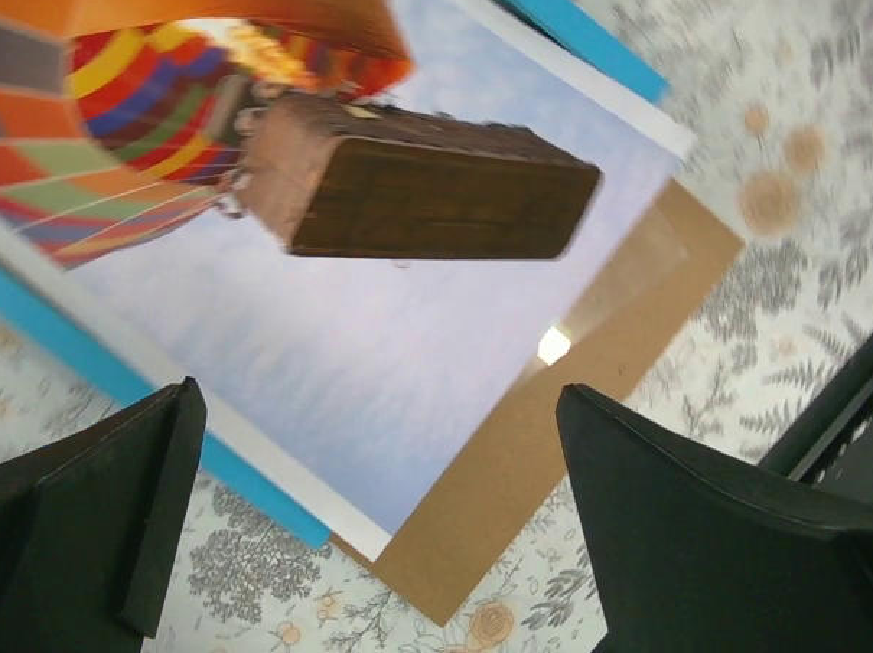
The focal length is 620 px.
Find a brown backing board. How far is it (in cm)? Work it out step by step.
Position in the image: (491, 490)
Endpoints: (385, 584), (725, 228)
Size in the image = √((725 − 385)² + (584 − 228)²) = 492 px
Real size ≈ 30.5 cm
Depth = focal length × real size ÷ size in the image = 620 × 30.5 ÷ 492 = 38.4 cm
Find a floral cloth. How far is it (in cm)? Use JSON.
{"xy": [826, 58], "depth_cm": 39.5}
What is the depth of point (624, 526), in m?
0.108
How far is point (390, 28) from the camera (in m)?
0.367
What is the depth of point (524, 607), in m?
0.384
